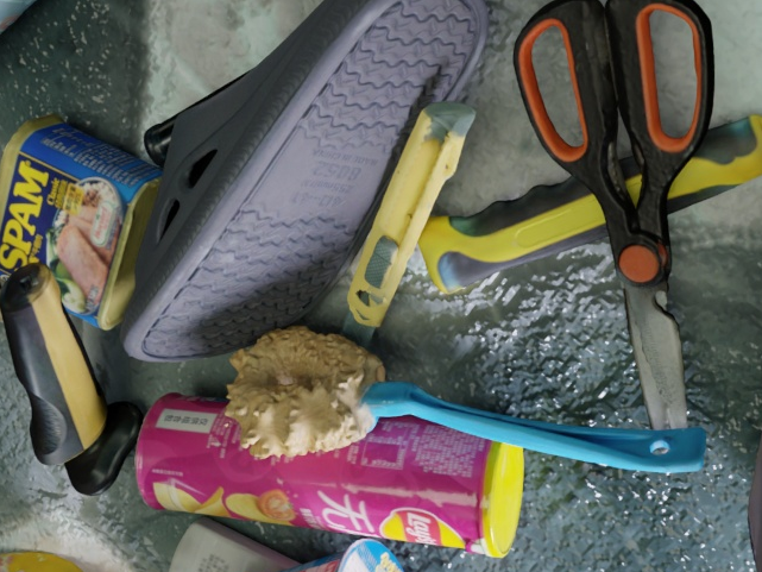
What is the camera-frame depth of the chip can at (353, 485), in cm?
61.2
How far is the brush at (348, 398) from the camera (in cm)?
55.4
